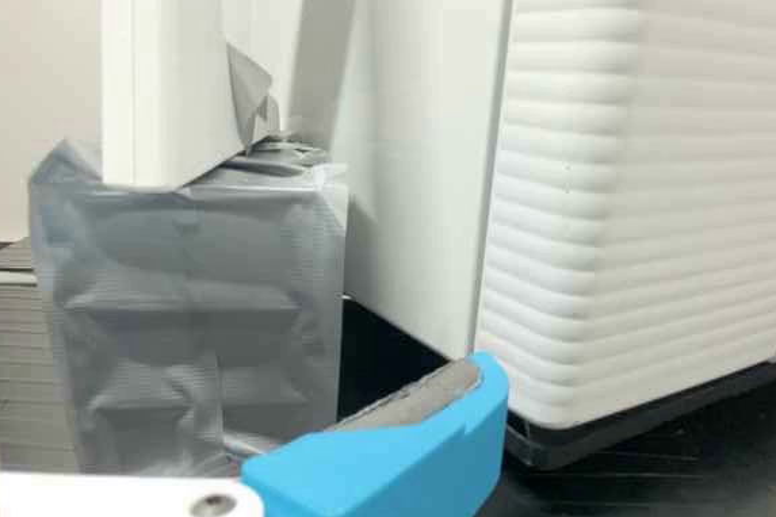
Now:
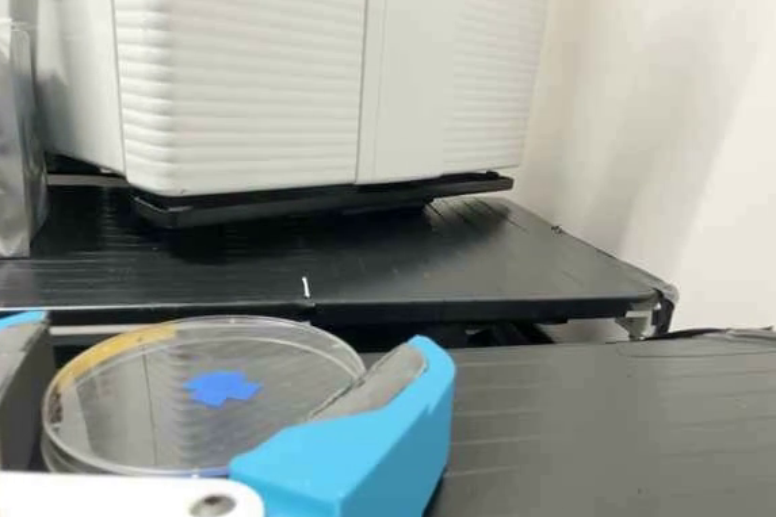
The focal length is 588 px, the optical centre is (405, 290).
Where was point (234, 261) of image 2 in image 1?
[620, 510]
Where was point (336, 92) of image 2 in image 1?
out of view
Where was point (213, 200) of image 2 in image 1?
[600, 421]
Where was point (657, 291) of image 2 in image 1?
out of view
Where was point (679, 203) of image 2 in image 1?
out of view
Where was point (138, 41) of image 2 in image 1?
[545, 203]
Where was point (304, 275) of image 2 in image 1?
out of view
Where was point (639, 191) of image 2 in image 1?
out of view
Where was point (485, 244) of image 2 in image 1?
out of view
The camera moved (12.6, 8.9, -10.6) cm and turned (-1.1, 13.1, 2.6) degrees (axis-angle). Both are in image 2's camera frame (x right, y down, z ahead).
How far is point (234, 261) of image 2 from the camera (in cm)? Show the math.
Same point in image 1: (620, 510)
Lens distortion: small
Corrected for the turn = (620, 510) rotated by (1.1, -13.1, -2.6) degrees = (485, 479)
Parallax in x = 485 - 234 = 251 px
Pixels from centre = 485 - 405 = 80 px
Depth = (focal length × move right - pixels from centre × move ahead) / parallax = (588 × 12.6 - 80 × (-10.6)) / 251 = (7408.8 - (-848)) / 251 = 8256.8 / 251 = 32.9 cm
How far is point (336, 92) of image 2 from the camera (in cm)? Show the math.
Same point in image 1: out of view, so can't triangulate
Depth ≈ 34.8 cm
